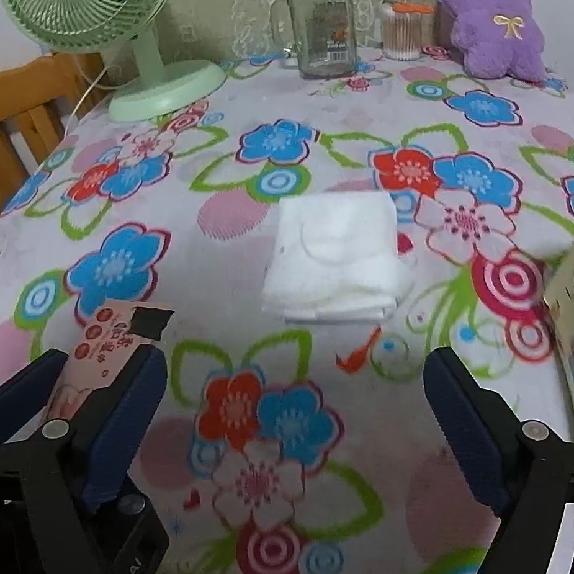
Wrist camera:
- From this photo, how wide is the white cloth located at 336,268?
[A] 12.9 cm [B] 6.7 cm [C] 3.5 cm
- B
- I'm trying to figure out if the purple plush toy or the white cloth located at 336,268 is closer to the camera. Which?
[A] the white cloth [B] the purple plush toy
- A
